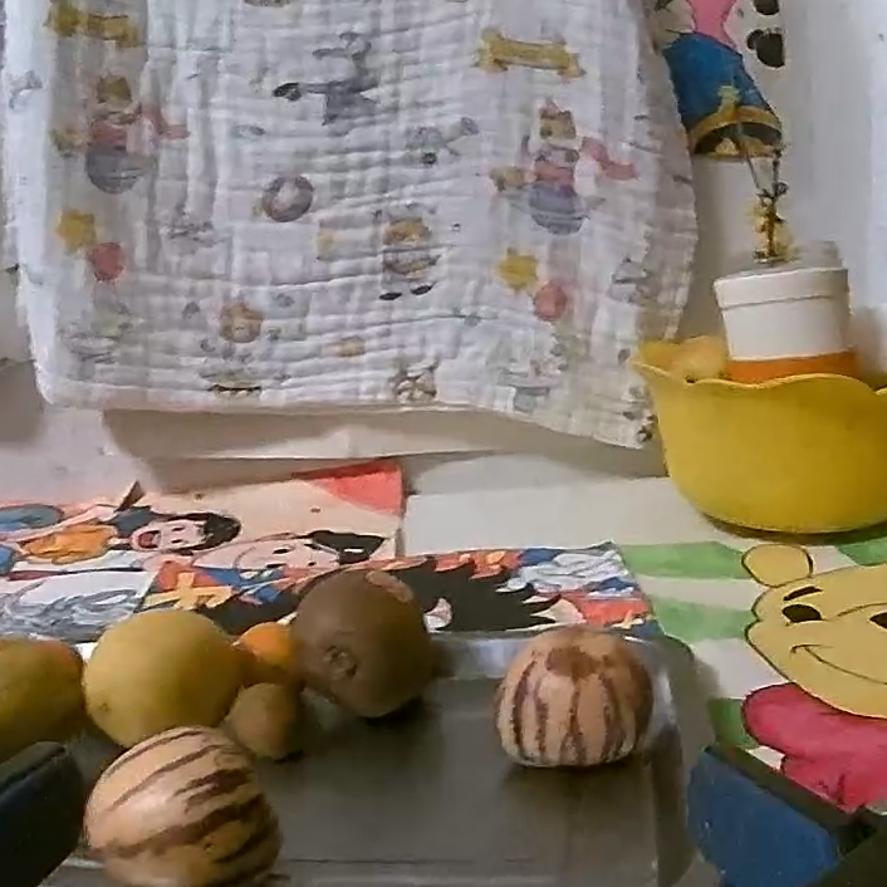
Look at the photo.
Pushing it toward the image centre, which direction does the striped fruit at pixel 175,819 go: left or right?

Right.

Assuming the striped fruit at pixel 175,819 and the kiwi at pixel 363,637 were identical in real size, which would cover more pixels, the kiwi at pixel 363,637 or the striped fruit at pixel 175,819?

The striped fruit.

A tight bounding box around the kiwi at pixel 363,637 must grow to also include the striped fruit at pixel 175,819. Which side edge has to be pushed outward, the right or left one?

Left.

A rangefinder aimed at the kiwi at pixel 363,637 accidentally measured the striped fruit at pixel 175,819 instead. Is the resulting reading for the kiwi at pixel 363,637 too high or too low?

Too low.

